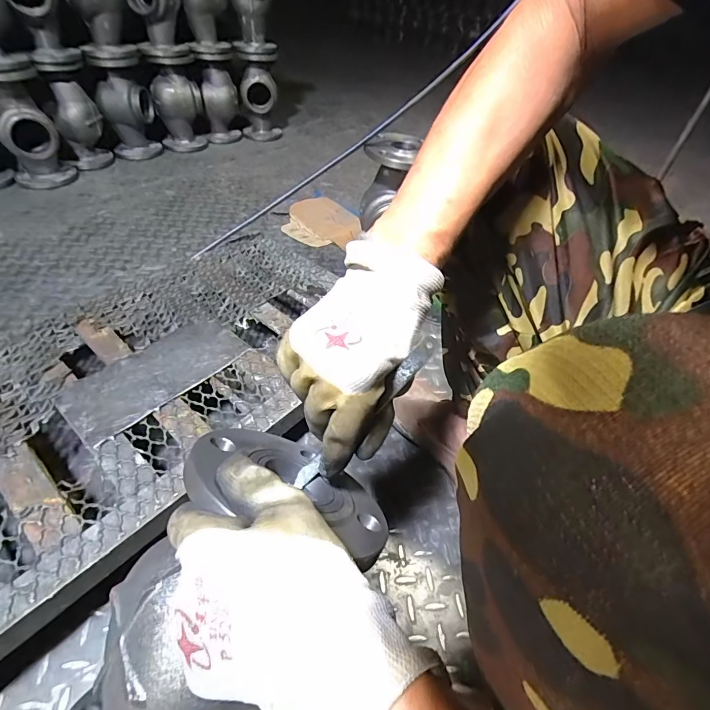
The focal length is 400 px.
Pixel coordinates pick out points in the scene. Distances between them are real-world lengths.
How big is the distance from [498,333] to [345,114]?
1962mm

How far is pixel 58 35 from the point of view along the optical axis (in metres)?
1.071

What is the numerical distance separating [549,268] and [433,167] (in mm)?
180

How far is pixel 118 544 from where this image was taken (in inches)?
15.92

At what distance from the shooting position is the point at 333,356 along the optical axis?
0.768ft

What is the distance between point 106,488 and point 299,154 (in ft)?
4.813

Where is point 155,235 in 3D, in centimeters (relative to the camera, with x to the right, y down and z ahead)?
(-51.5, -30.8, 102.9)

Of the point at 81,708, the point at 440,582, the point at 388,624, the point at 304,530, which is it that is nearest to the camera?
the point at 388,624

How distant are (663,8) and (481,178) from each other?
0.124 m

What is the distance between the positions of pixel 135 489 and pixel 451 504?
0.405 metres

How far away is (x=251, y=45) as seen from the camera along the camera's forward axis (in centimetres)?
140.8

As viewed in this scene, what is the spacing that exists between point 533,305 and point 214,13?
152.7 centimetres

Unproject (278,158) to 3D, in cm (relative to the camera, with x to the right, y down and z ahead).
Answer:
(-29.1, -74.4, 150.9)

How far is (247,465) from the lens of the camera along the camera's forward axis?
0.246 metres

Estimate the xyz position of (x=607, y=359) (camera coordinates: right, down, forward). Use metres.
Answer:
(0.059, 0.001, 0.094)

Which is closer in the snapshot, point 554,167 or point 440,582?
point 554,167

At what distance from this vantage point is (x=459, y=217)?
0.261m

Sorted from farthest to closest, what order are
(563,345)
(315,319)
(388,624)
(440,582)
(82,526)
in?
1. (440,582)
2. (82,526)
3. (315,319)
4. (388,624)
5. (563,345)

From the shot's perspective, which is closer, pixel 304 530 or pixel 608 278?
pixel 304 530

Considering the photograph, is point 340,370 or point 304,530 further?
point 340,370

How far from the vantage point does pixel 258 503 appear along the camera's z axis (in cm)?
22.1

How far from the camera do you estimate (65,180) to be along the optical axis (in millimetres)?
1179

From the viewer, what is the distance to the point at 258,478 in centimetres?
23.9
